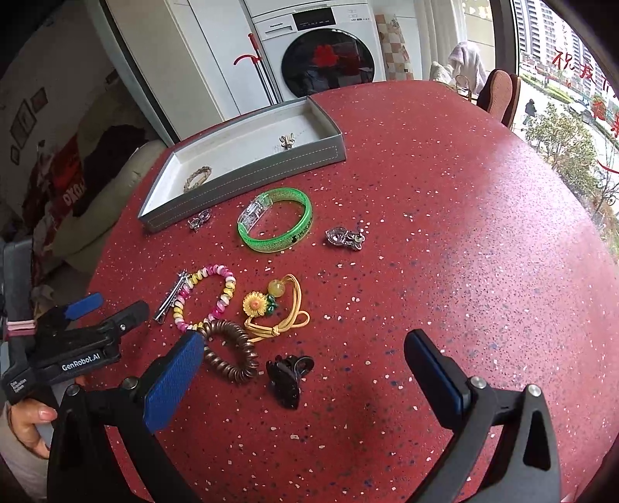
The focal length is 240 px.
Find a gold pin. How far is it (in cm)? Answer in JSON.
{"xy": [286, 141], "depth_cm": 31.9}
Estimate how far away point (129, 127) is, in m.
0.971
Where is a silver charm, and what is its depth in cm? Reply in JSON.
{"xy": [342, 237], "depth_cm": 19.8}
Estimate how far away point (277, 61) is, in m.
0.899
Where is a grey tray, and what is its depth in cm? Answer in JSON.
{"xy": [248, 182], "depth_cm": 27.0}
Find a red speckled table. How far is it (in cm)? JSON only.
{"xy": [464, 251], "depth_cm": 16.4}
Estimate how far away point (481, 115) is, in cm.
27.3
